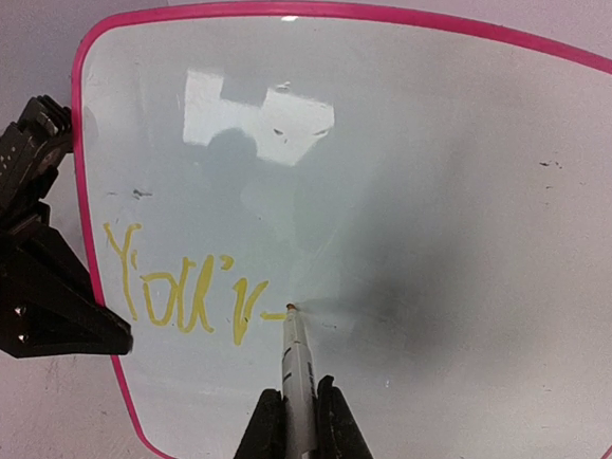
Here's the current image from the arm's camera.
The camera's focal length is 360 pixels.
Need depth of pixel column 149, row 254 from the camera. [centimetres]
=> Roughly 16.5 cm
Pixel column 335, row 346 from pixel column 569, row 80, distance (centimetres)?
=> Roughly 15.6 cm
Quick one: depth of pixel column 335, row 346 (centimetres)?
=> Roughly 16.6 cm
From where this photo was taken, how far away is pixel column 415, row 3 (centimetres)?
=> Roughly 39.2 cm
